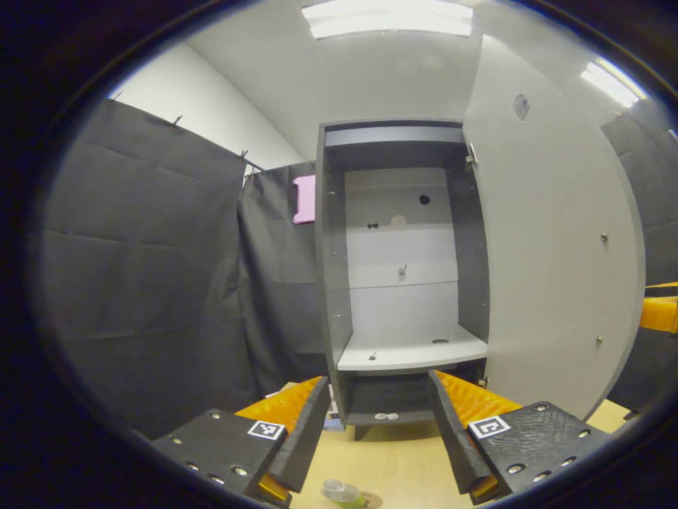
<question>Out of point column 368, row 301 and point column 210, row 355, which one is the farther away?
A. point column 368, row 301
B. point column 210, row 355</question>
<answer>B. point column 210, row 355</answer>
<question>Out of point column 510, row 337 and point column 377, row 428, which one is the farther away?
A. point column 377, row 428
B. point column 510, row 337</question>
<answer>A. point column 377, row 428</answer>
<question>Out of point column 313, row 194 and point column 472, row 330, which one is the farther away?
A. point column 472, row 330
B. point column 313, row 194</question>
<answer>B. point column 313, row 194</answer>
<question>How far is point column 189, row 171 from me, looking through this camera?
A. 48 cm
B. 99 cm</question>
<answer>B. 99 cm</answer>
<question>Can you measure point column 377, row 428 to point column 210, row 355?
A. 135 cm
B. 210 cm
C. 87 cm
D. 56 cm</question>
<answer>C. 87 cm</answer>
